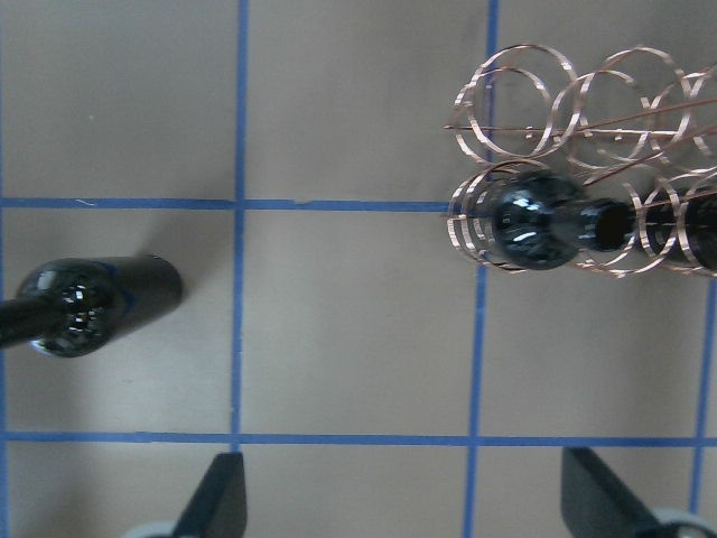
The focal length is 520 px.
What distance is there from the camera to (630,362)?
0.542 m

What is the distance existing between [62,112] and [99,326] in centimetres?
26.3

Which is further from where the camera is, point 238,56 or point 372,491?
point 372,491

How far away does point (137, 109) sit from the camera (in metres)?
0.512

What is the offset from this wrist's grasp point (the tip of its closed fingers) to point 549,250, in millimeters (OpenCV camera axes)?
(107, -69, 169)

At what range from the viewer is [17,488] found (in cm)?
53.6

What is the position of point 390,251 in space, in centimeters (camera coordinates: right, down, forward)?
(3.0, -1.8, 52.8)

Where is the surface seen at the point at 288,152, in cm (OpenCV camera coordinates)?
(-7.2, -11.5, 51.9)

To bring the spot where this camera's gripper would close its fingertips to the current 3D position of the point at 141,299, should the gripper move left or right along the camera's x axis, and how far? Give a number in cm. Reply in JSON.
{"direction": "left", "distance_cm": 19.3}

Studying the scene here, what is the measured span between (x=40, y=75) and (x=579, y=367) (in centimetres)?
61.5

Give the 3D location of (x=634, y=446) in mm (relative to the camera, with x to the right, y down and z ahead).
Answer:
(289, 188, 549)

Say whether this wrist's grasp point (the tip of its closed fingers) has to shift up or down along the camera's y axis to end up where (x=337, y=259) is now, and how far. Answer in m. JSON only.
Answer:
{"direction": "up", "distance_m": 0.067}

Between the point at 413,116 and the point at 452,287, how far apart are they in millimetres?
176

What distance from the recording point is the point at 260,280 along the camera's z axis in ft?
1.730

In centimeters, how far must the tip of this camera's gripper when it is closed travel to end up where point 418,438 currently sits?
40.4

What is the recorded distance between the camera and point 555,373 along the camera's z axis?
54.1 centimetres

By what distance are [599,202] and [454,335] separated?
0.942 ft

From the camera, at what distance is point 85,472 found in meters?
0.537

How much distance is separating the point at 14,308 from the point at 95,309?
0.059m

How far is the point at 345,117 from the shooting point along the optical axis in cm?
51.7

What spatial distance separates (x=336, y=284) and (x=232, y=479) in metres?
0.399

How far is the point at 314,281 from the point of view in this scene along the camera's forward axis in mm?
528

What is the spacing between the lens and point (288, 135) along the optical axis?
517mm

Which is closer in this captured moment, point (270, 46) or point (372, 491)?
point (270, 46)
